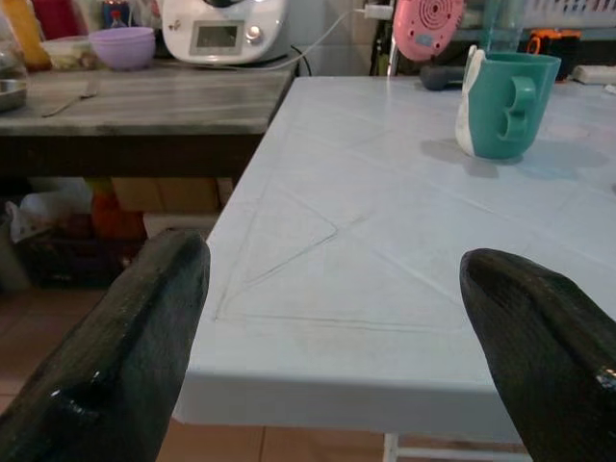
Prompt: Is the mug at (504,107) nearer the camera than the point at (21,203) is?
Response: yes

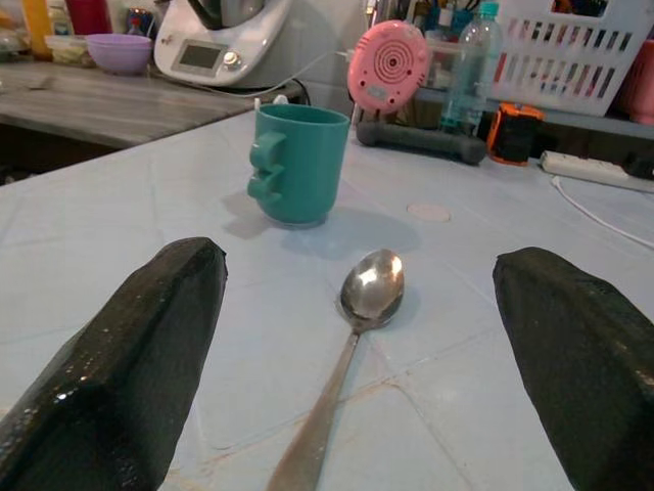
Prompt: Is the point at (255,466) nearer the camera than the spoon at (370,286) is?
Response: yes

